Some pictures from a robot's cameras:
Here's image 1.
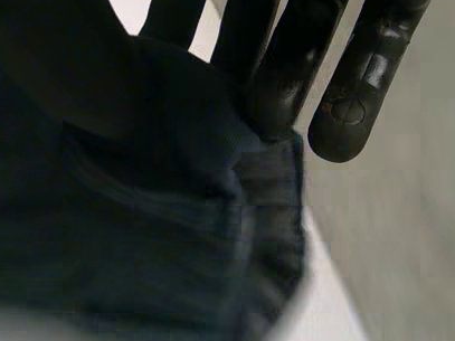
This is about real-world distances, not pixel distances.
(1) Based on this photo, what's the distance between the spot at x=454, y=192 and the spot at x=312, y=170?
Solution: 7.7 in
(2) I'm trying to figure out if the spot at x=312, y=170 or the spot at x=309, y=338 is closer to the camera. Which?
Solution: the spot at x=309, y=338
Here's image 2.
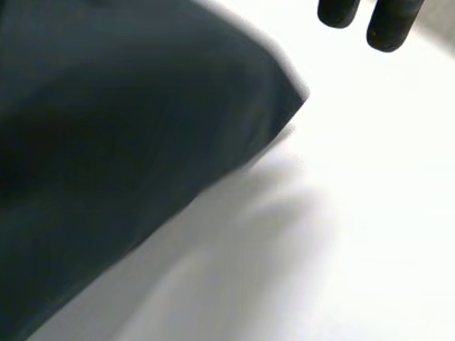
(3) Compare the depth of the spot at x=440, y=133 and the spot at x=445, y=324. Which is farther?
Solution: the spot at x=440, y=133
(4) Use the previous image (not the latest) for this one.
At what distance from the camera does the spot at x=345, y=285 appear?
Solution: 26.8 in
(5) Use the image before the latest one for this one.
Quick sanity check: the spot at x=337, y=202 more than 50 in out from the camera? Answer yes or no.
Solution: no
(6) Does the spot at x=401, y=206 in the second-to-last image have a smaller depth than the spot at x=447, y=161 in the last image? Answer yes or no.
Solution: no
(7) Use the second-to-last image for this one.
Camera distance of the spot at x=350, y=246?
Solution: 26.7 in
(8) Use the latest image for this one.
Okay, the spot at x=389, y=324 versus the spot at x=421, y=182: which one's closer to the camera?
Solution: the spot at x=389, y=324
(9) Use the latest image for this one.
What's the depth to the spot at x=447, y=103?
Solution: 19.8 in
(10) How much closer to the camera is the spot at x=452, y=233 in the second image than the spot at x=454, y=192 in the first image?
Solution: 8.7 in
